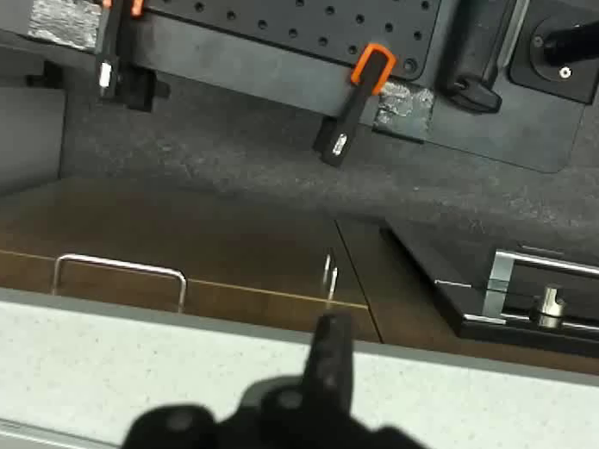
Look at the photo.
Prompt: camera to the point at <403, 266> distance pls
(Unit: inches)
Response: 34.8

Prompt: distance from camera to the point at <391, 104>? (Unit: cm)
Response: 53.9

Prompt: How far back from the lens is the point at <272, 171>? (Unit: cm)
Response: 129.9

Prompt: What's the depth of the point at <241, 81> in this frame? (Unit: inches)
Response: 20.9

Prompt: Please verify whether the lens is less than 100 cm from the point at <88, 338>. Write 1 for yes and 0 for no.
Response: 1

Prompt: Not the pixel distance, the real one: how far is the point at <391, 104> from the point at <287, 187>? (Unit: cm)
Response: 77.2

